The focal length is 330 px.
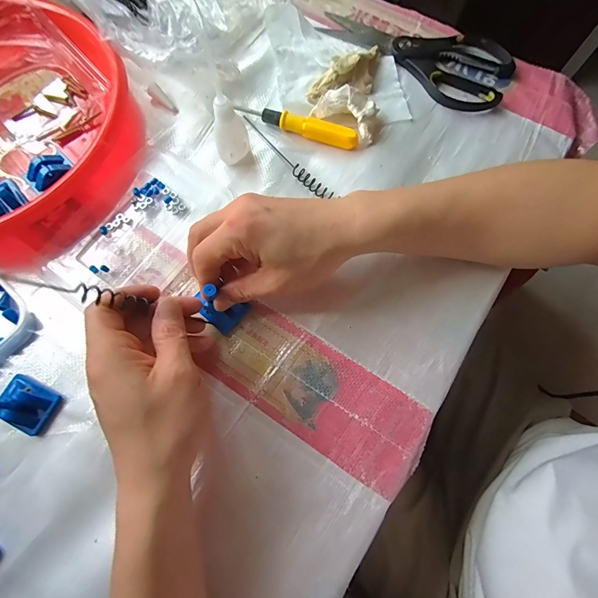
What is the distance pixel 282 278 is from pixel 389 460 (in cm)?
16.2

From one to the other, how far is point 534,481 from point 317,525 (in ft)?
0.65

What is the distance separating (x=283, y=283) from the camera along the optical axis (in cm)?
23.9

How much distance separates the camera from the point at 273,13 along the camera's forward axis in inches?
15.28

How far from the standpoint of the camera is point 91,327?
0.667 ft

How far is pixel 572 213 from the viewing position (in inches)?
9.42

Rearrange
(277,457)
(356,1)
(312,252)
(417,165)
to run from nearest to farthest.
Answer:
(312,252) → (277,457) → (417,165) → (356,1)

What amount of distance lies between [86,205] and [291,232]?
23.7cm

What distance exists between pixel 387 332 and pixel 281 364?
95 mm

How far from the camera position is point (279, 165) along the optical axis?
1.095ft

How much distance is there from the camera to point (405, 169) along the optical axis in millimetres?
327

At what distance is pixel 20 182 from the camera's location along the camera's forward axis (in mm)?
328

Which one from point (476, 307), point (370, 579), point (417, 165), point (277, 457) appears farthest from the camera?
point (370, 579)

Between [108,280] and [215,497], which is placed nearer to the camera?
[215,497]

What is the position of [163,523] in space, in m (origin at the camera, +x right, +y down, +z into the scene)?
(-0.075, 0.125, 0.182)

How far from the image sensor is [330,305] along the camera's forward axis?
0.938ft

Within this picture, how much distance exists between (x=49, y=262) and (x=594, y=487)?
1.597ft

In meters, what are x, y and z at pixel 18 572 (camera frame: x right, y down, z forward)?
(-0.202, 0.197, 0.235)

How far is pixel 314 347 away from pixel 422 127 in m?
0.26

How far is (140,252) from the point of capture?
30.7cm

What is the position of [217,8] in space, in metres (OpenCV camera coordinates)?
(-0.088, -0.313, 0.353)

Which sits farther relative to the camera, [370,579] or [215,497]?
[370,579]

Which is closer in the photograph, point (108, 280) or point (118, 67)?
point (108, 280)
